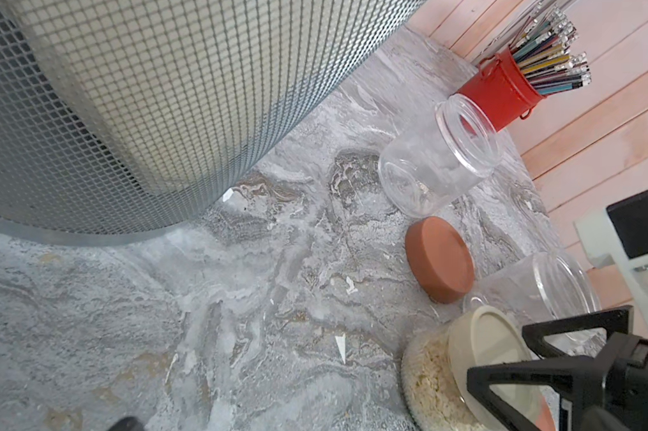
Query: If the photo is cropped starting at the upper edge, would the jar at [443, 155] be removed before the terracotta lid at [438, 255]?
A: yes B: no
Result: A
Query: Tearing strips off a print of this image starting at its bottom, which of the jar or the terracotta lid is torn away first?
A: the terracotta lid B: the jar
Result: A
